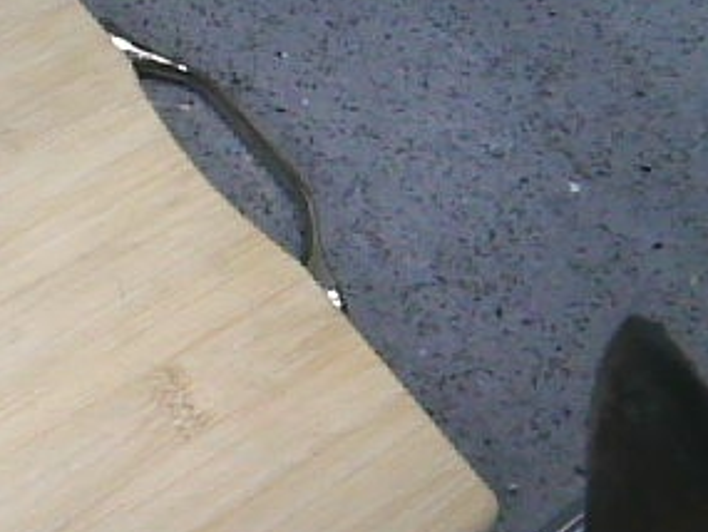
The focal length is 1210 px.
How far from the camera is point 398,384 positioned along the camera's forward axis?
300mm

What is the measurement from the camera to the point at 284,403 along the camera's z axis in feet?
0.961

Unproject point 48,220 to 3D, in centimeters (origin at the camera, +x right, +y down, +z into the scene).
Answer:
(-7.9, -1.2, 30.9)

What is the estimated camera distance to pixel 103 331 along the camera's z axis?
29.5 cm

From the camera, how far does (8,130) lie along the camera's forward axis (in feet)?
1.056

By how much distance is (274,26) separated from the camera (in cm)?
37.3

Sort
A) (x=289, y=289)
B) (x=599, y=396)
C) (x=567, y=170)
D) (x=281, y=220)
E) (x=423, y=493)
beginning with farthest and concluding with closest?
(x=567, y=170) → (x=281, y=220) → (x=289, y=289) → (x=423, y=493) → (x=599, y=396)

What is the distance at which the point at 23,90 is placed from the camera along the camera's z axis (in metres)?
0.329

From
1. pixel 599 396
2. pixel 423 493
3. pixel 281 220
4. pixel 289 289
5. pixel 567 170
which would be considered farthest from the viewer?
pixel 567 170

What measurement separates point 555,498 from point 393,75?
133 millimetres

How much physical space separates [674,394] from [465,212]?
9.81 inches

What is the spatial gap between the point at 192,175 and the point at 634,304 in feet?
0.402

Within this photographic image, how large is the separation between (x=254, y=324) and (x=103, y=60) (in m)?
0.093

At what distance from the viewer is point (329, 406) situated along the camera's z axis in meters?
0.294

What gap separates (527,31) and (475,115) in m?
0.039

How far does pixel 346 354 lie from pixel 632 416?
20.0 centimetres

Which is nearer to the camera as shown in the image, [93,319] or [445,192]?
[93,319]

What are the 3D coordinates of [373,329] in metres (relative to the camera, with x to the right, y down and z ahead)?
(0.005, 0.017, 0.324)

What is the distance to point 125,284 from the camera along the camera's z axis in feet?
0.994

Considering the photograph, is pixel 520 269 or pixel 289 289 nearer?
pixel 289 289

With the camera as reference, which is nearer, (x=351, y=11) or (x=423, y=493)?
(x=423, y=493)

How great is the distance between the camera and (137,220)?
31.3 centimetres

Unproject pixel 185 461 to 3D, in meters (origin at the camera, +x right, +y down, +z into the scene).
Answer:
(-0.039, 0.045, 0.282)
